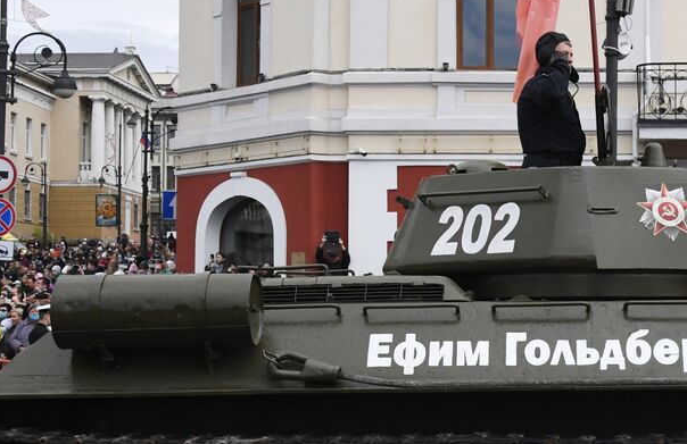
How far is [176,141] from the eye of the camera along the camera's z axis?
87.8 feet

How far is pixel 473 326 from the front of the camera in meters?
8.82

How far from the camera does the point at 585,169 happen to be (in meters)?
9.70

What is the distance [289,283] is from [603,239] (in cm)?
191

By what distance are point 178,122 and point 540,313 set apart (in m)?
18.6

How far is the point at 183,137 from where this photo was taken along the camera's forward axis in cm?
2649

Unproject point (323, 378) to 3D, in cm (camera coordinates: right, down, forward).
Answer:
(-11, 85, 855)

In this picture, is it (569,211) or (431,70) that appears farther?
(431,70)

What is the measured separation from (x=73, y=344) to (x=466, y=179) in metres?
2.72

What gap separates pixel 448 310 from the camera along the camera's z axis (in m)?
8.95

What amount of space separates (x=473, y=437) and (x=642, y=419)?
3.17 feet

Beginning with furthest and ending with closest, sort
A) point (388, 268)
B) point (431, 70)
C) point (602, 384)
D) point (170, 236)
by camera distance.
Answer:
point (170, 236) → point (431, 70) → point (388, 268) → point (602, 384)

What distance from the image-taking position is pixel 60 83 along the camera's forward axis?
96.6ft

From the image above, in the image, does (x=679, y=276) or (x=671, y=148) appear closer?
(x=679, y=276)

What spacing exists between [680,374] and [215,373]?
8.43ft

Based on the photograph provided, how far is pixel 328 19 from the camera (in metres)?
24.0

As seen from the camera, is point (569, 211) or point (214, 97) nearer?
point (569, 211)

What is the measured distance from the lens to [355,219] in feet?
78.1

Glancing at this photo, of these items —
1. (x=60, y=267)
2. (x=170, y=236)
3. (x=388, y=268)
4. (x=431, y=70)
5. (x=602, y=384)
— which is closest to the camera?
(x=602, y=384)

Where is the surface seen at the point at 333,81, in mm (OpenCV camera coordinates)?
(-140, -2143, 23954)

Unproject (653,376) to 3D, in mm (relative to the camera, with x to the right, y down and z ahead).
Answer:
(1681, 841, 8409)

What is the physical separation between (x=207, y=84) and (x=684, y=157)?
7.92 meters

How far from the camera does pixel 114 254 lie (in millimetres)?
42573
